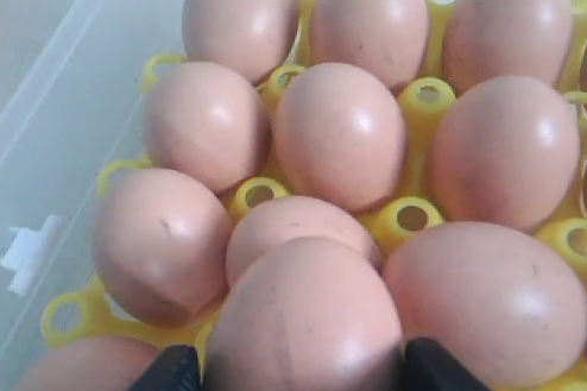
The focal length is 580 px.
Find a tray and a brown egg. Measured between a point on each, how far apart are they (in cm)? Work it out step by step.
Tray: at (409, 214), depth ~ 17.9 cm
Brown egg: at (305, 371), depth ~ 10.3 cm
Offset across the image ~ 4.4 cm
Depth offset = 17.9 - 10.3 = 7.6 cm
Distance = sqrt(offset across the image**2 + depth offset**2) = sqrt(4.4**2 + 7.6**2) = 8.8 cm
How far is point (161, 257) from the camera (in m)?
0.159
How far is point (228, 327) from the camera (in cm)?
11.3
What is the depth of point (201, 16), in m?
0.202
